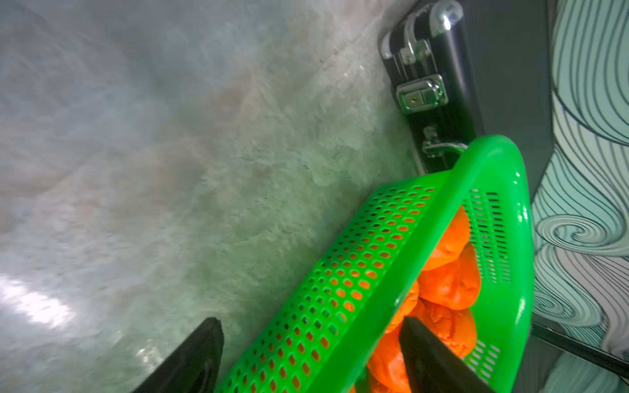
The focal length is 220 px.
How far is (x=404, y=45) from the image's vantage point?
0.18 m

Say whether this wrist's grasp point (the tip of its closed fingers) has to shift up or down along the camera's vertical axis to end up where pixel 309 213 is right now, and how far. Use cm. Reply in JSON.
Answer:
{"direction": "up", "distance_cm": 3.9}

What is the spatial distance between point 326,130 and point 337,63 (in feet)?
0.17

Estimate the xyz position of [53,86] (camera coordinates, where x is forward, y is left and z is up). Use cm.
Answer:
(9.8, 11.5, 4.7)

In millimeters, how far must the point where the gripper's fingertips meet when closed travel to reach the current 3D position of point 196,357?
45

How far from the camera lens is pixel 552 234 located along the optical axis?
48.9 centimetres

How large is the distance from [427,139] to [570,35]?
0.25m

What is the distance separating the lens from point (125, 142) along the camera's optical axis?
11.2 cm

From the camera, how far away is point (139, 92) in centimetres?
11.3

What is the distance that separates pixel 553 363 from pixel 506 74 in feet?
2.96

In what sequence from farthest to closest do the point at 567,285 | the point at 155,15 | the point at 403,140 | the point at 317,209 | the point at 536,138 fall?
the point at 567,285
the point at 536,138
the point at 403,140
the point at 317,209
the point at 155,15

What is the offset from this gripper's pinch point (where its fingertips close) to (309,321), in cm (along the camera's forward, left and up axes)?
(4.8, 0.1, -2.5)

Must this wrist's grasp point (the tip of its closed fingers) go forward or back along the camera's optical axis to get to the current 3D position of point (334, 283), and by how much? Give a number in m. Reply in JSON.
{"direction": "forward", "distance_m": 0.057}

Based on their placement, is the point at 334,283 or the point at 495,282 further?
the point at 495,282

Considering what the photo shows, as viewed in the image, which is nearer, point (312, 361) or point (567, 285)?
point (312, 361)

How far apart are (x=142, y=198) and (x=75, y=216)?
27 mm

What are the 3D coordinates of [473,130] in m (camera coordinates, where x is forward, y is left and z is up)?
(0.195, -0.144, 0.056)

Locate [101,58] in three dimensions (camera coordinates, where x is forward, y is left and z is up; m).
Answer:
(0.105, 0.100, 0.062)

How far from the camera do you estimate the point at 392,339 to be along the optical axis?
0.568 ft

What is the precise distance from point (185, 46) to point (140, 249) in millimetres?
108

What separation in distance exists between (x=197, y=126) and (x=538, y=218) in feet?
2.21

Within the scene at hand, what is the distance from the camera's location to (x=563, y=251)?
1.640ft

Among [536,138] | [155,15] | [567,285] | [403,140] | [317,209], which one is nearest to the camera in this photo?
[155,15]

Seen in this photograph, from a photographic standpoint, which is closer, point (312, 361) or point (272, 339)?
point (312, 361)

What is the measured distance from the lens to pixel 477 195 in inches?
7.76

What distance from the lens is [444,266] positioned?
0.20 m

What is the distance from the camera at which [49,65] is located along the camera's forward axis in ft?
0.32
